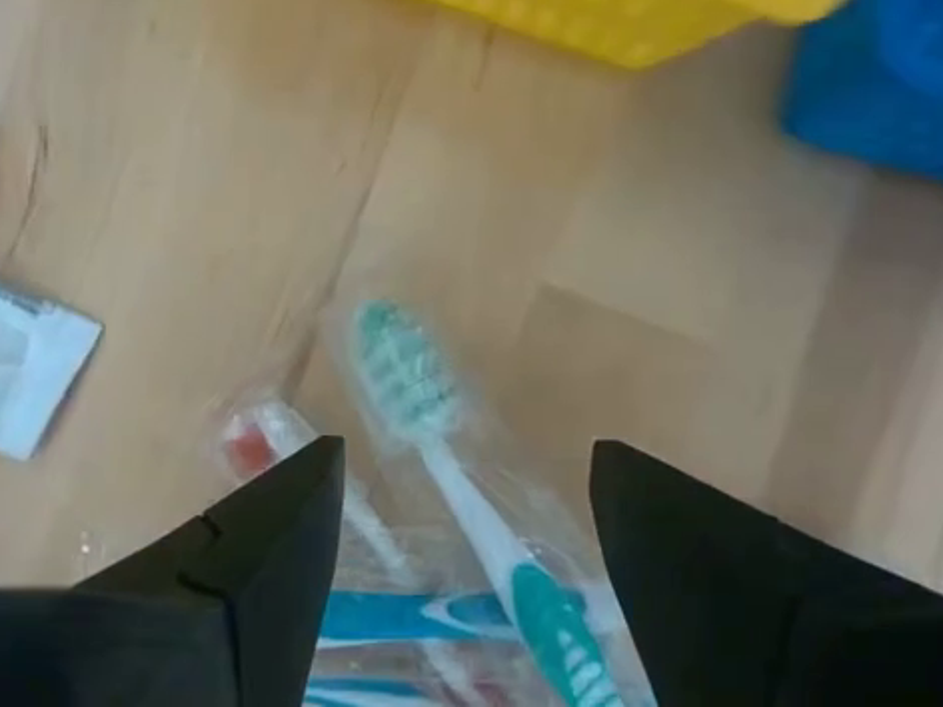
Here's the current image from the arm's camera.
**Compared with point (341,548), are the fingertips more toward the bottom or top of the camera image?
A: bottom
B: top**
B

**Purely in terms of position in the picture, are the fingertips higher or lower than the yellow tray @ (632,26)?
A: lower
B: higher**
A

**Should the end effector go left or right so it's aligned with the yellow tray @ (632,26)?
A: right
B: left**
A

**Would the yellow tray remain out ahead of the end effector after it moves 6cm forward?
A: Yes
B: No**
B

